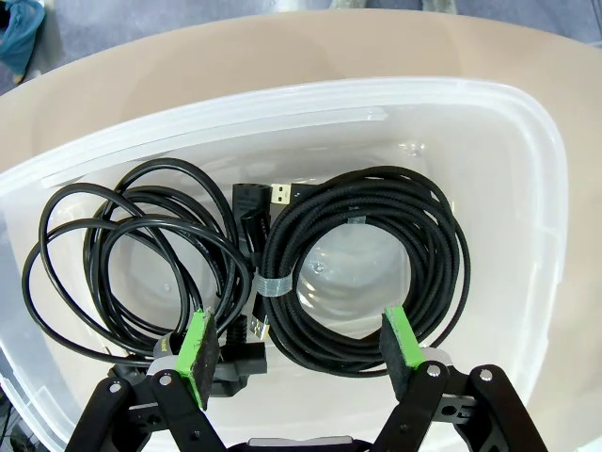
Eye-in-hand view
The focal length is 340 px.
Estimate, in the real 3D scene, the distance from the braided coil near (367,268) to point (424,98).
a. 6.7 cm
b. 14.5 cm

b. 14.5 cm

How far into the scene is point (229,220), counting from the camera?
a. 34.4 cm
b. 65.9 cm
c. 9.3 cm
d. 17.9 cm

d. 17.9 cm

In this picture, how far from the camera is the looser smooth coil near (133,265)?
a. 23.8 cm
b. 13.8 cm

a. 23.8 cm

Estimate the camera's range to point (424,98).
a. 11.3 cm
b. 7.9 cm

a. 11.3 cm

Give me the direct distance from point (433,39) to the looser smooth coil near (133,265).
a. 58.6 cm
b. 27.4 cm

b. 27.4 cm

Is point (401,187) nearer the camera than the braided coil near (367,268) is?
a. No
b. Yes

b. Yes

